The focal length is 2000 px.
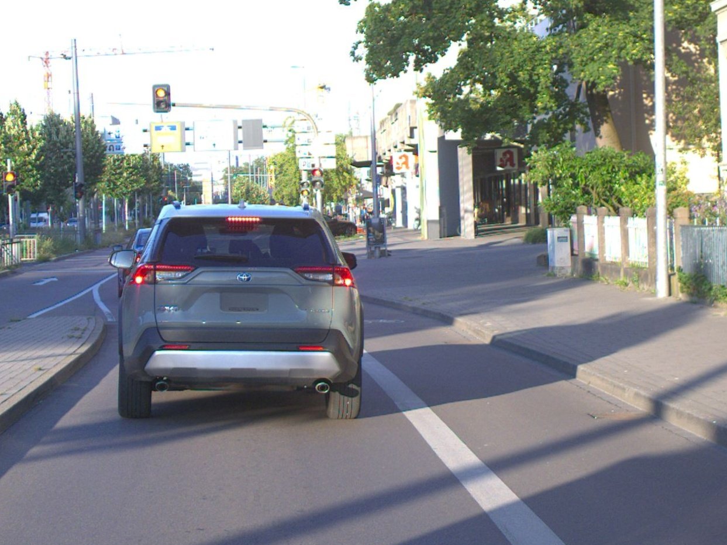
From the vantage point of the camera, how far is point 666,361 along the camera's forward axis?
20.2m

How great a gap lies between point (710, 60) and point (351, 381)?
37.0 metres

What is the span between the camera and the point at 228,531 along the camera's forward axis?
32.7 ft

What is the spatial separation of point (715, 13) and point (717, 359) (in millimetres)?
26661

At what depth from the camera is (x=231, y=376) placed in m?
14.1

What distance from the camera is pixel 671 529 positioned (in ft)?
33.6

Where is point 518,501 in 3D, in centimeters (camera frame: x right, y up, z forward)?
(86, -127, 1123)

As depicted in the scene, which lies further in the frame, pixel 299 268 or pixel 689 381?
pixel 689 381

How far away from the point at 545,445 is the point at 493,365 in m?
7.98

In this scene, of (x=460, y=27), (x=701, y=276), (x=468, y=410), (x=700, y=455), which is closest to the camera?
(x=700, y=455)

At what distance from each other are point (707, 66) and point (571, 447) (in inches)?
1453

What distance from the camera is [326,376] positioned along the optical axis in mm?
14156

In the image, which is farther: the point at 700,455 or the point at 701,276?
the point at 701,276

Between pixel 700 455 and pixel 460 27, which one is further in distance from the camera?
pixel 460 27

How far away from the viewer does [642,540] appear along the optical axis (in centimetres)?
985

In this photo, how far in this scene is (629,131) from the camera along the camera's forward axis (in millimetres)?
46546

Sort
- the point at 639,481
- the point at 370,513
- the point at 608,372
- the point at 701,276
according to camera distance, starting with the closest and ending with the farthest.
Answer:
the point at 370,513 < the point at 639,481 < the point at 608,372 < the point at 701,276

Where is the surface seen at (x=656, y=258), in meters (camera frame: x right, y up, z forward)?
(4.89, 0.24, 33.74)

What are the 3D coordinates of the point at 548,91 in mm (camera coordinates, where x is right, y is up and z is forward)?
(3956, 3851, 43087)

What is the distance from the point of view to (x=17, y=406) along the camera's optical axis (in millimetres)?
15354

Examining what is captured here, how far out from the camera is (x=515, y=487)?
1182 cm

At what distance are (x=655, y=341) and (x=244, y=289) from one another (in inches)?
375

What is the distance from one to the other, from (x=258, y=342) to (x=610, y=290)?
67.4 feet
